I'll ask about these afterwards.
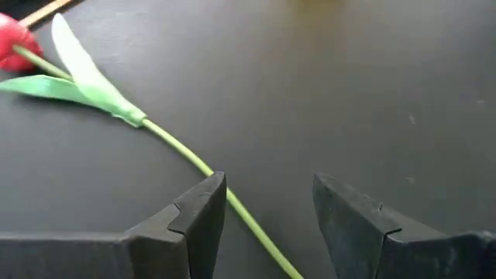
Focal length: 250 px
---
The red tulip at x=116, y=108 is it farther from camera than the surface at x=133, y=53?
No.
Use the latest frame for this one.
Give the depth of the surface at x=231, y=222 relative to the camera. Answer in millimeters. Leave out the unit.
142
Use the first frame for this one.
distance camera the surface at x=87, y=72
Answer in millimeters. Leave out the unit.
161
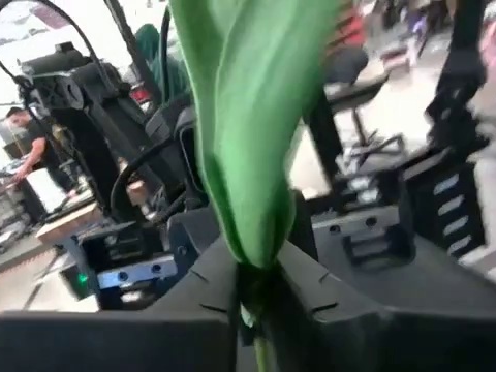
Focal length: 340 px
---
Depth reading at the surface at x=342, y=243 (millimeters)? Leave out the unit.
192
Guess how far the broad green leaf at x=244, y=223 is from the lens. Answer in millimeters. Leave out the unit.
83
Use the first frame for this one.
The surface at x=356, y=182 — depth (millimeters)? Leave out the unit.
151
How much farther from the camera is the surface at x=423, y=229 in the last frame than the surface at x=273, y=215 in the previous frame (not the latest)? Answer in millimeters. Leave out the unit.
472
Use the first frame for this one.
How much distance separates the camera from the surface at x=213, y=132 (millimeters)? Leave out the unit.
164
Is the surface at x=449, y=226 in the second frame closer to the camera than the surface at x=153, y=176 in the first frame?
No.
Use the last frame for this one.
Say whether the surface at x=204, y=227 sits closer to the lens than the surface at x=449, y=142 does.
Yes.
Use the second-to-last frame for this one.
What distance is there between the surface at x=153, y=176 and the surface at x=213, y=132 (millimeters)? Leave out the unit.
46
